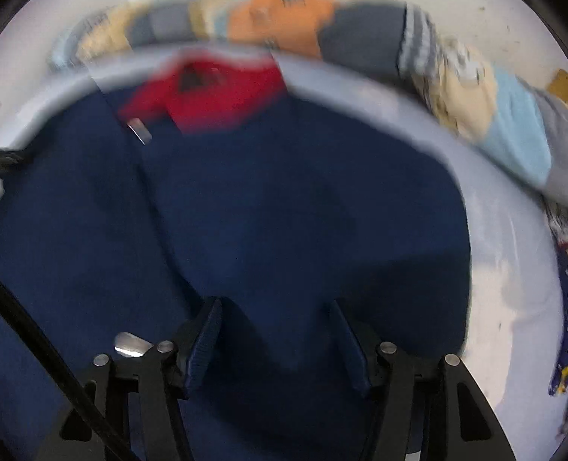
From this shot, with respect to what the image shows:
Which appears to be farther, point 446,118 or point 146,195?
point 446,118

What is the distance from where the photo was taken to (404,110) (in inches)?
11.15

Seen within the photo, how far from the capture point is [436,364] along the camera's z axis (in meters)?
0.063

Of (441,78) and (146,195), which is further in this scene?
(441,78)

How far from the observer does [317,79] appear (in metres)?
0.299

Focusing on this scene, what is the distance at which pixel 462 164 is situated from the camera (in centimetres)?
25.0

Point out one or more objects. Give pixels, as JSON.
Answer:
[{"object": "black cable", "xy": [36, 329]}]

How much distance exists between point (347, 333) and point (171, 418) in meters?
0.076

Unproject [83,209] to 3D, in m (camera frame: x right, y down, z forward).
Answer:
(-0.181, -0.022, 0.149)

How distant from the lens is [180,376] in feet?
0.201

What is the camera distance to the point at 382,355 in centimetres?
6.9

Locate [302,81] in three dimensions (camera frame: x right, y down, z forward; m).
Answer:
(0.030, -0.222, 0.290)

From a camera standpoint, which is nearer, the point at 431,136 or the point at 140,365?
the point at 140,365

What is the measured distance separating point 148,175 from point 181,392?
0.564 feet

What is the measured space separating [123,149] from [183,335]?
0.204 metres

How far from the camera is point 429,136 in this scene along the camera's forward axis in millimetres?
263

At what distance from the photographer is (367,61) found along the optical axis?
248mm
